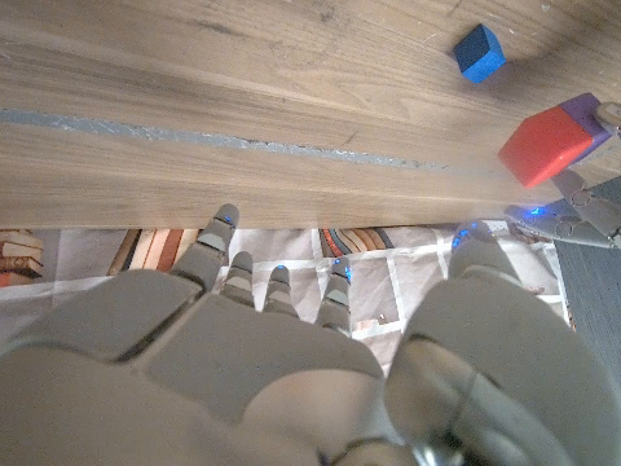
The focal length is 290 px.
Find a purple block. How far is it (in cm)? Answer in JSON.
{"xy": [578, 108], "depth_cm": 24.2}
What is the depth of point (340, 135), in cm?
33.3
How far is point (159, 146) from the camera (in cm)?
29.8
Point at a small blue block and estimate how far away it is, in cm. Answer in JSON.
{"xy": [479, 53], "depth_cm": 22.7}
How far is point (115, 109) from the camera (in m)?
0.245
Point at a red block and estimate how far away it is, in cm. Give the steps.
Pixel: (550, 140)
Opposite edges: (523, 122), (563, 167)
Apparent span = √((563 - 523)² + (167 - 122)²) = 60 px
Real span ≈ 4.7 cm
Distance from the camera = focal length × real span / apparent span = 290 × 4.7 / 60 = 22.7 cm
